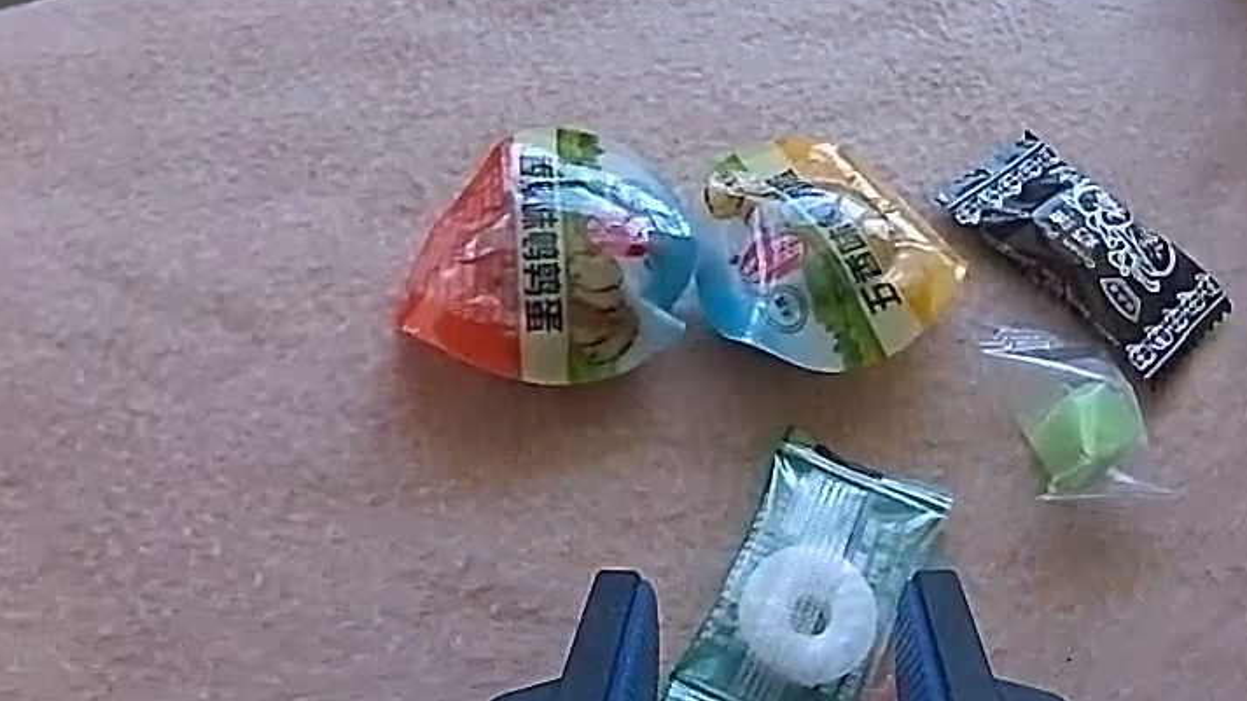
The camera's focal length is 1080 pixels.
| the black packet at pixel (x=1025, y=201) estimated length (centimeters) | 5.0 |
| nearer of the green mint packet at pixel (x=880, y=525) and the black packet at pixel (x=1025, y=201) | green mint packet |
